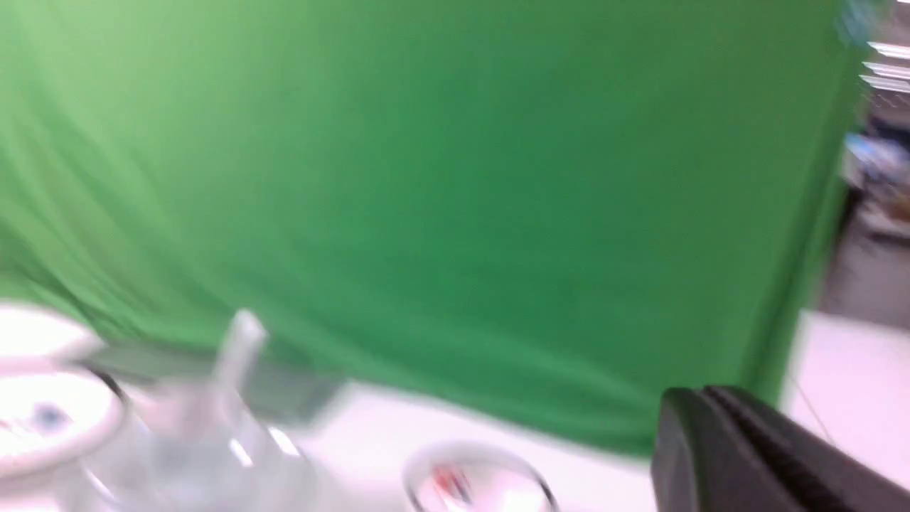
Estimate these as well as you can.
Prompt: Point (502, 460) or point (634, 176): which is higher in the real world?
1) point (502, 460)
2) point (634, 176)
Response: 2

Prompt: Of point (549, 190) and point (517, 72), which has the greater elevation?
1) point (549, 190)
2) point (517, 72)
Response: 2

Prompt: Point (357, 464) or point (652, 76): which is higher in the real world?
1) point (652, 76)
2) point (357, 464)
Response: 1

